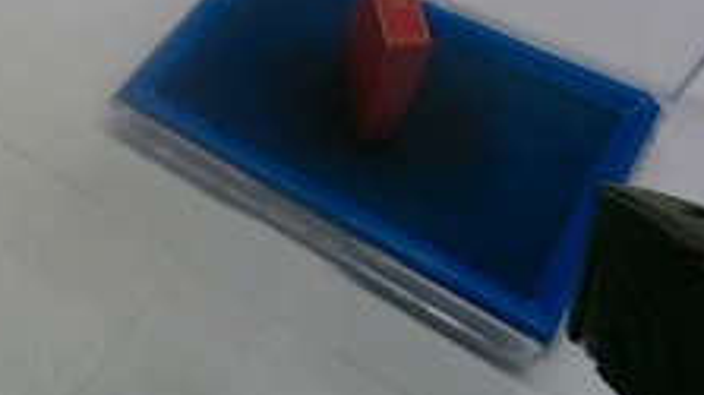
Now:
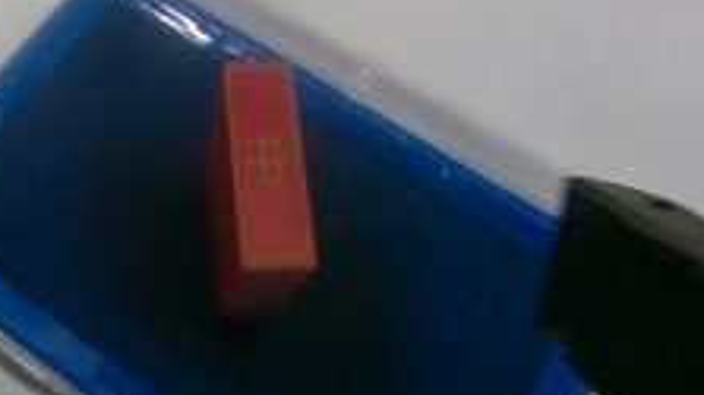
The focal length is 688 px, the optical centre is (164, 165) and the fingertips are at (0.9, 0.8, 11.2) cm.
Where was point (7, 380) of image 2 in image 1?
[217, 204]
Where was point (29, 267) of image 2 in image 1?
[228, 117]
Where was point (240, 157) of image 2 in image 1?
out of view
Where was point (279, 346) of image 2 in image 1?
[402, 155]
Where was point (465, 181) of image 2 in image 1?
[527, 52]
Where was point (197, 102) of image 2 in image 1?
[333, 19]
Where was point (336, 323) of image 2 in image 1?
[442, 141]
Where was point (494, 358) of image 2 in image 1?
[558, 159]
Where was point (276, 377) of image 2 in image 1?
[402, 174]
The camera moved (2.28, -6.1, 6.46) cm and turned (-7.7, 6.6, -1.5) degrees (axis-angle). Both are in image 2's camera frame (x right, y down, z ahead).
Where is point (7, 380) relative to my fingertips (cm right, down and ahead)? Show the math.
Same point in image 1: (217, 204)
Lens distortion: small
Corrected for the turn = (217, 204) rotated by (7.7, -6.6, 1.5) degrees = (138, 112)
Parallax in y = 112 − 380 = -268 px
Pixels from centre = 112 − 165 = -53 px
Depth = (focal length × move down − pixels from centre × move ahead) / parallax = (688 × (-6.1) − (-53) × 6.46) / (-268) = (-4196.8 − (-342.38)) / (-268) = -3854.42 / (-268) = 14.4 cm
Right of the camera = (x − centre x) × depth / focal length = (7 − 164) × 14.4 / 688 = -3.3 cm
Down from the camera = (y − centre y) × depth / focal length = (380 − 165) × 14.4 / 688 = 4.5 cm
From the fingertips = (right, down, depth) − fingertips = (-3.3, 4.5, 14.4) − (0.9, 0.8, 11.2) = (-4.2, 3.7, 3.2) cm
Between the fingers? no
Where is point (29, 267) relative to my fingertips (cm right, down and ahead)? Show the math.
Same point in image 1: (228, 117)
Lens distortion: small
Corrected for the turn = (228, 117) rotated by (7.7, -6.6, 1.5) degrees = (151, 24)
Parallax in y = 24 − 267 = -243 px
Pixels from centre = 24 − 165 = -141 px
Depth = (focal length × move down − pixels from centre × move ahead) / parallax = (688 × (-6.1) − (-141) × 6.46) / (-243) = (-4196.8 − (-910.86)) / (-243) = -3285.94 / (-243) = 13.5 cm
Right of the camera = (x − centre x) × depth / focal length = (29 − 164) × 13.5 / 688 = -2.6 cm
Down from the camera = (y − centre y) × depth / focal length = (267 − 165) × 13.5 / 688 = 2.0 cm
From the fingertips = (right, down, depth) − fingertips = (-2.6, 2.0, 13.5) − (0.9, 0.8, 11.2) = (-3.5, 1.2, 2.3) cm
Between the fingers? no
